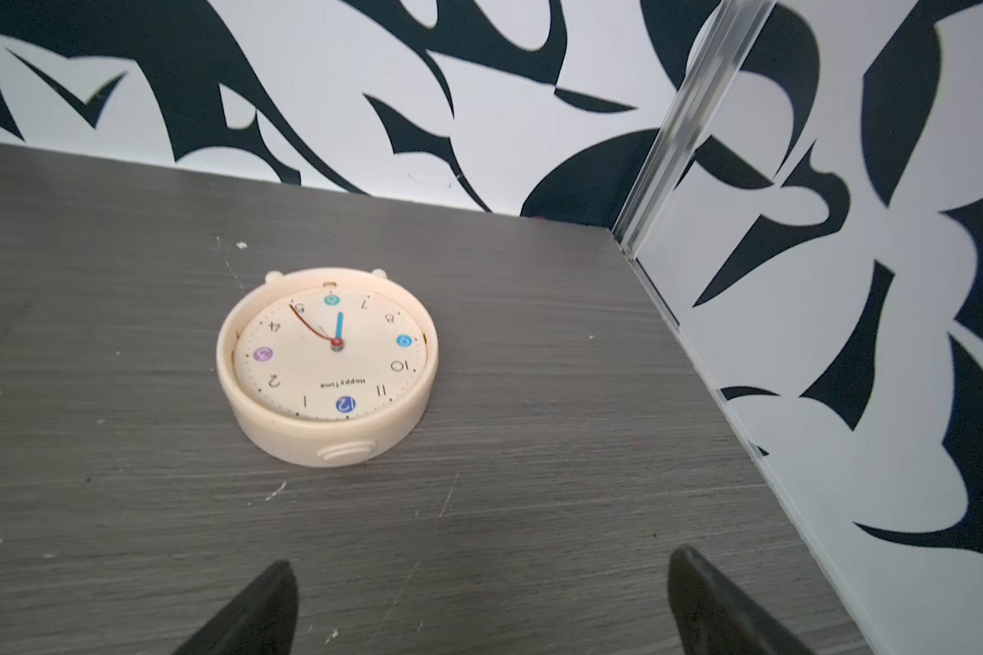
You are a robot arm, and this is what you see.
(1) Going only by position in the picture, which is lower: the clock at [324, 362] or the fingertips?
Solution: the fingertips
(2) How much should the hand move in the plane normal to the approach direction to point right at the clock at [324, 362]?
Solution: left: 9.4 cm; down: 2.6 cm
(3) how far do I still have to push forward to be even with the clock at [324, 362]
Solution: 13.5 cm
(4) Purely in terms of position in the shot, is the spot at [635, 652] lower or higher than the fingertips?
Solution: lower
